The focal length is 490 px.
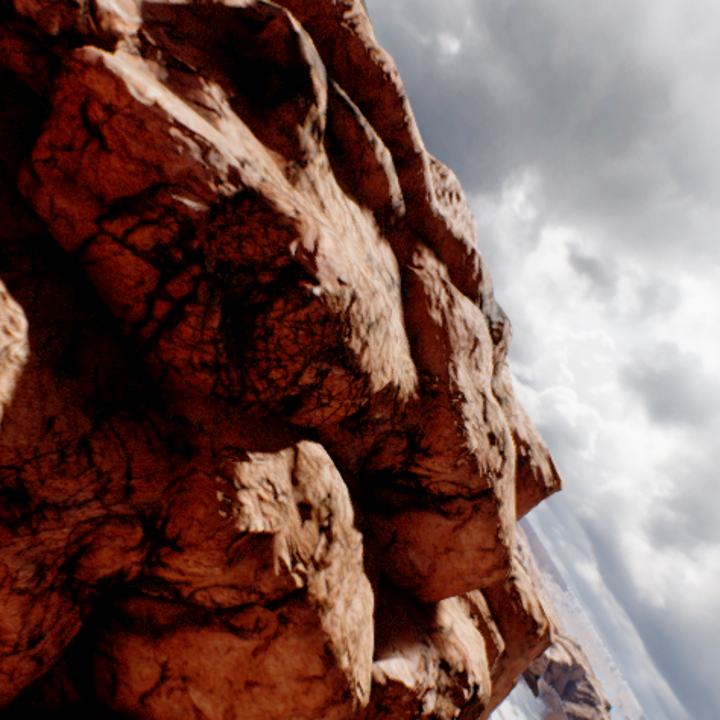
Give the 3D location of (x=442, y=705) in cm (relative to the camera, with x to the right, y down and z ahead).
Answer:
(539, 2240, 3015)

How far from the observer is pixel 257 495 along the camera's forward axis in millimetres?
20187

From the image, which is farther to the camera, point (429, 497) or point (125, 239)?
point (429, 497)

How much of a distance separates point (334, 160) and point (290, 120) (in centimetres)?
345

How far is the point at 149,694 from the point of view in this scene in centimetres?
2139

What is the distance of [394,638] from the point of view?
29519 mm

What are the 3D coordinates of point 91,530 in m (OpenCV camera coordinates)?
(-9.97, 6.39, 17.79)

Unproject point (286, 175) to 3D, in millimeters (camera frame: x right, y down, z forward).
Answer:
(-3587, -8982, 24439)

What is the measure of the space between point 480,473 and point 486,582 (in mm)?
9633

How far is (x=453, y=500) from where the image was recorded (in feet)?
106

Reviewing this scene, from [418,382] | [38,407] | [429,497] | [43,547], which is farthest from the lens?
[429,497]

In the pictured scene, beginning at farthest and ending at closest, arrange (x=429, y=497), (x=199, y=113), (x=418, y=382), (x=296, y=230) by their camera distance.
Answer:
(x=429, y=497) → (x=418, y=382) → (x=199, y=113) → (x=296, y=230)

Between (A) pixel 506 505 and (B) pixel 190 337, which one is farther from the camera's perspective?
(A) pixel 506 505

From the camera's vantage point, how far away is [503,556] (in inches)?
1336

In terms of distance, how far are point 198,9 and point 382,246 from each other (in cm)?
1499

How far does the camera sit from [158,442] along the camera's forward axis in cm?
1933

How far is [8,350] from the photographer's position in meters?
14.2

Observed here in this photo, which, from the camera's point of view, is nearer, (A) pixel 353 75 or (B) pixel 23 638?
(B) pixel 23 638

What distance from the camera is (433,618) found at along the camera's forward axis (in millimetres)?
34200

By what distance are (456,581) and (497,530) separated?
4703mm

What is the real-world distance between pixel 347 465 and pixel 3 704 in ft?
58.3

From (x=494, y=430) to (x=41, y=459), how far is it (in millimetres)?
26527

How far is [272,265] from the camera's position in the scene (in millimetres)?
19750
